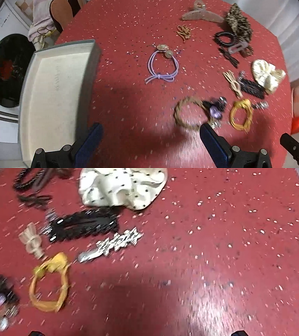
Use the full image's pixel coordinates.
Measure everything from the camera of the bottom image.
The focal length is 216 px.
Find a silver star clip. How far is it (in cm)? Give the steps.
Location: (113, 245)
Edge pixels: (77, 258), (141, 233)
Apparent size = √((141 - 77)² + (258 - 233)²) = 69 px
Physical size ≈ 7.0 cm
Distance = focal length × physical size / apparent size = 216 × 7.0 / 69 = 21.9 cm
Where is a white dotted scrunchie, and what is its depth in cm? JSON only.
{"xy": [123, 174], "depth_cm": 18.5}
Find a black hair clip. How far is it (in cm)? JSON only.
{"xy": [83, 224], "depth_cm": 21.9}
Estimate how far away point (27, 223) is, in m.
0.237
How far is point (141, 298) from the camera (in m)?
0.199
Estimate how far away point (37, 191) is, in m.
0.243
